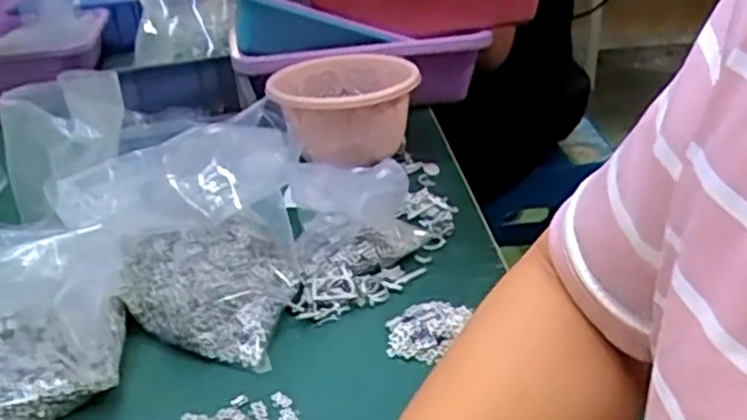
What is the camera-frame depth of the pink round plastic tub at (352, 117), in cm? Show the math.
Edge pixels: (265, 84), (419, 83)
Physical span across the view ≈ 14.9 cm
Span in the image = sqrt((419 - 265)^2 + (84 - 83)^2) = 154 px
Focal length ≈ 730 px
Depth = focal length * physical span / span in the image = 730 * 14.9 / 154 = 70.6 cm
